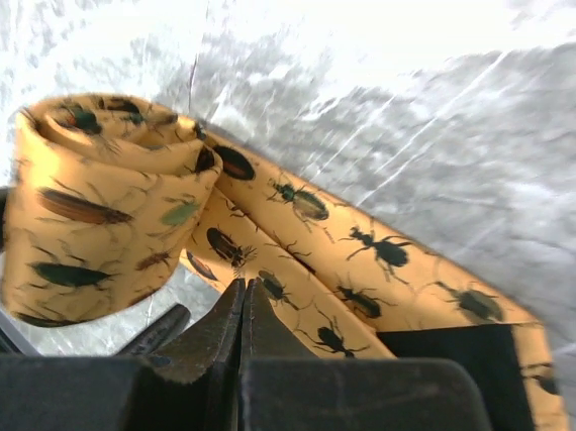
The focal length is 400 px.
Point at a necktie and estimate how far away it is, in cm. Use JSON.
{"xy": [129, 191], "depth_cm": 12.2}
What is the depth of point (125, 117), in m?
0.146
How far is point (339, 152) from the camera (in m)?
0.144
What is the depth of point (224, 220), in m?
0.175
